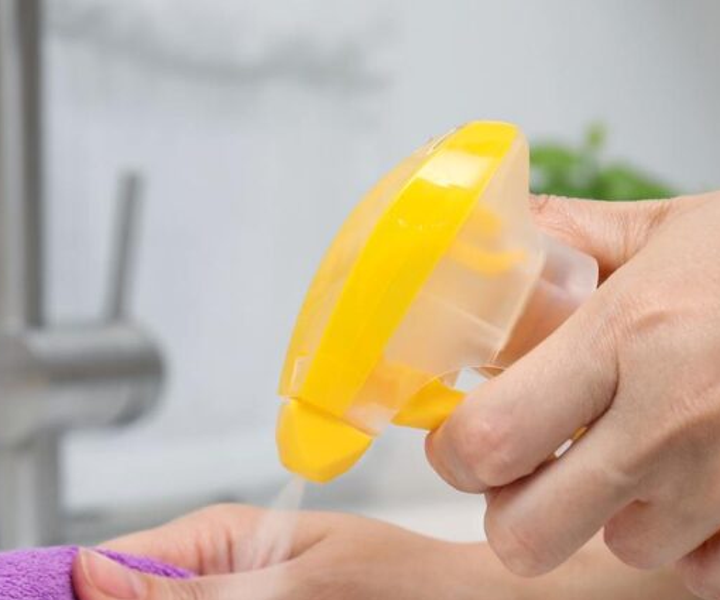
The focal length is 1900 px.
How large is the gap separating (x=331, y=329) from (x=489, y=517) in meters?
0.06

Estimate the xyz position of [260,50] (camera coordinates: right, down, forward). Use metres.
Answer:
(-0.05, -0.13, 1.02)

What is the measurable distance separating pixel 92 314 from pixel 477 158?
57 cm

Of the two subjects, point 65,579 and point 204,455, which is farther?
point 204,455

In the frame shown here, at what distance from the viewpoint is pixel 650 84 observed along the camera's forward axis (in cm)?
134

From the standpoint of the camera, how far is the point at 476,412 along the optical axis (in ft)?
1.12

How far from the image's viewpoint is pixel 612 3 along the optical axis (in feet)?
4.28

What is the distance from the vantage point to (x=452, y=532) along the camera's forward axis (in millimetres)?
644

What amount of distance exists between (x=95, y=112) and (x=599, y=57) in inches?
19.1

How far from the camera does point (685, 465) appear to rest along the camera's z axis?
0.34 meters

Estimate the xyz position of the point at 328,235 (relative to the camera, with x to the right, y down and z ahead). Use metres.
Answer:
(-0.02, -0.04, 1.05)

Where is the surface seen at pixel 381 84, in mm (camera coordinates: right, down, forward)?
(13, -124, 1097)

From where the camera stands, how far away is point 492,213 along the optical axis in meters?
0.34

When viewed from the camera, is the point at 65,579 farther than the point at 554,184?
No

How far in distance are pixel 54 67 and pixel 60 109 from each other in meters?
0.02

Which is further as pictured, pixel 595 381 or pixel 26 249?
pixel 26 249

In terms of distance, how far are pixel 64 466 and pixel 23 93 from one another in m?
0.17

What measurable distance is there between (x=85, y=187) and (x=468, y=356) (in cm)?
57

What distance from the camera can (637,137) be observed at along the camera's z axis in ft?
4.38

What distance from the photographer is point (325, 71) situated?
1.06 metres

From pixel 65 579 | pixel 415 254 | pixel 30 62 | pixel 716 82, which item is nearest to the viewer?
pixel 415 254

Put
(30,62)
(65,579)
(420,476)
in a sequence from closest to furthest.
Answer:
(65,579), (30,62), (420,476)

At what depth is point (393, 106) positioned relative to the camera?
1.10m
